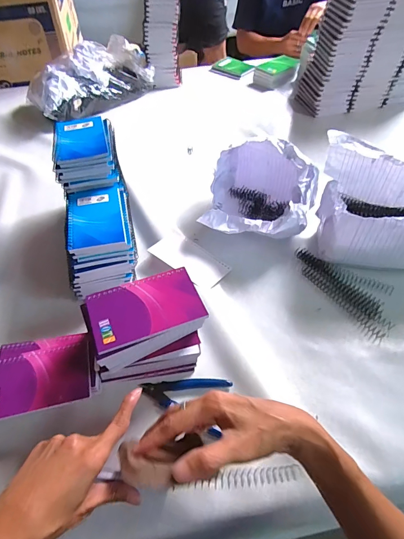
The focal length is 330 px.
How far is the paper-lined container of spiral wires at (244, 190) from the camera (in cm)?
59.3
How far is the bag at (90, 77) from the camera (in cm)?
96.6
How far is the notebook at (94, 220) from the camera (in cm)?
50.0
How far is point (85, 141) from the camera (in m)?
0.547
